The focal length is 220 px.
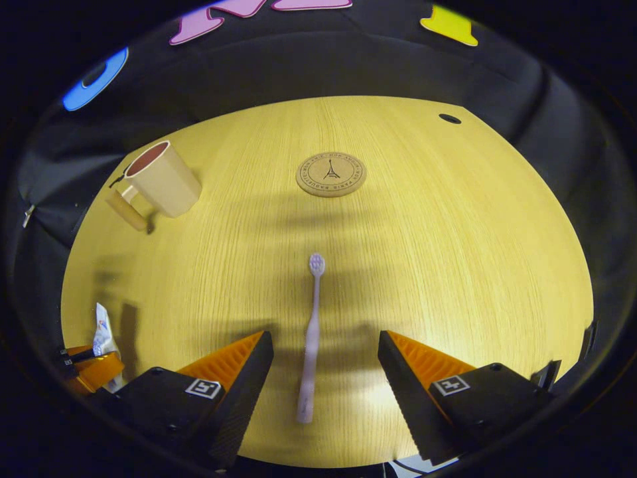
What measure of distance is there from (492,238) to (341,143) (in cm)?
27.2

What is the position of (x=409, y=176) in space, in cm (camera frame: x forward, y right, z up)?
(26.1, 12.2, 9.6)

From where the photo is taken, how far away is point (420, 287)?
18.5 centimetres

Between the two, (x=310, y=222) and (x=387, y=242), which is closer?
(x=387, y=242)

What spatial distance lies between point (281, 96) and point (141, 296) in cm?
55.3

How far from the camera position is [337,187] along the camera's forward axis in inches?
10.07

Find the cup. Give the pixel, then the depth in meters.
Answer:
(162,177), 0.206 meters

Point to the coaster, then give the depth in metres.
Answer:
(331,174), 0.271 metres

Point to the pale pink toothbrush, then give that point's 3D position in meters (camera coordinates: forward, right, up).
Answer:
(312, 332), at (0.171, -0.005, -0.092)

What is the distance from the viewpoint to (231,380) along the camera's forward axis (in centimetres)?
7.8

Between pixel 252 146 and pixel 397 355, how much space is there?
0.39 m

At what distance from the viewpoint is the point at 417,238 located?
21.3cm

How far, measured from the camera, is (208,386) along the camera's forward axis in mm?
63

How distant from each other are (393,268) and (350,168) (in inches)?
6.34

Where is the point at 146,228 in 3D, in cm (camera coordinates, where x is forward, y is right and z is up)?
(26.8, -28.2, 2.2)

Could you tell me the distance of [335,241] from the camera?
0.22m

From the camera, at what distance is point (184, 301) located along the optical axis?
0.20m

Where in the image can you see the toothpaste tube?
[103,335]

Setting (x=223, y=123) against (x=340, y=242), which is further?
(x=223, y=123)

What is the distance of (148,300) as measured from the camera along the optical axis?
0.664 feet

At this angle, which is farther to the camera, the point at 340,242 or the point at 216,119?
the point at 216,119
